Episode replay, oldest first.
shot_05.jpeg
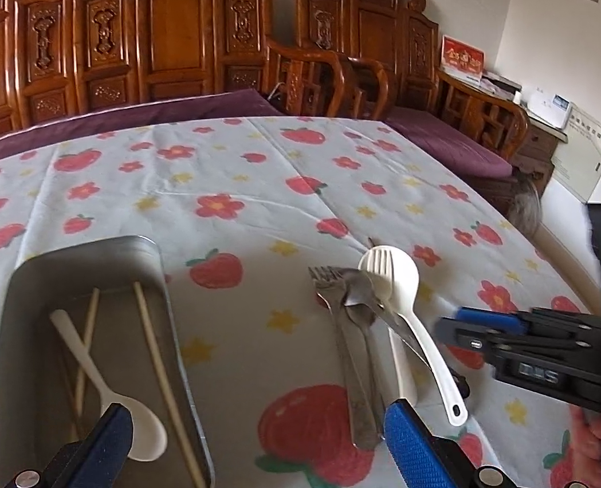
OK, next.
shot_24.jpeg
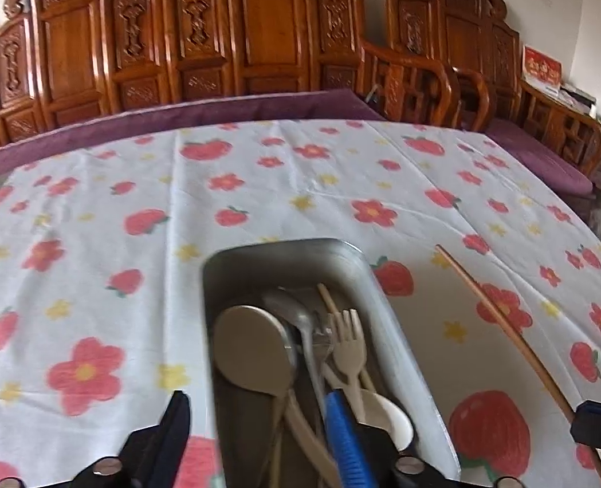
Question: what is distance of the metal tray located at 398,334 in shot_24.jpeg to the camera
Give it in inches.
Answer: 8.3 inches.

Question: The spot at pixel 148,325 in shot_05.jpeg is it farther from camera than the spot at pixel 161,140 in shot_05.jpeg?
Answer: No.

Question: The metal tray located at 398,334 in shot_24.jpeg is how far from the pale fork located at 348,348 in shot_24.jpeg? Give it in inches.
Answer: 2.0 inches.

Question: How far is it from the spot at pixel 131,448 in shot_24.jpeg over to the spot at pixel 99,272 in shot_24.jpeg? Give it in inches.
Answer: 11.3 inches.

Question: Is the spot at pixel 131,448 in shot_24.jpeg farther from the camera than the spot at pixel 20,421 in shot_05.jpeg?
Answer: No.

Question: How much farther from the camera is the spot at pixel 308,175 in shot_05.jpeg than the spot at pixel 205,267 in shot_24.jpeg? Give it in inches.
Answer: 9.7 inches.

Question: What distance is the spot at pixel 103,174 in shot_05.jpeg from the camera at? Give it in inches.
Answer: 17.0 inches.

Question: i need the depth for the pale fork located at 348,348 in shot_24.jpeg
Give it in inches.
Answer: 9.9 inches.

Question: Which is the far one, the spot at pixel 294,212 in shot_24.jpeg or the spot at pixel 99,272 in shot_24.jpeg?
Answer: The spot at pixel 294,212 in shot_24.jpeg.

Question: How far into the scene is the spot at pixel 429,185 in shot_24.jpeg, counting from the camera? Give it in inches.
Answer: 19.2 inches.

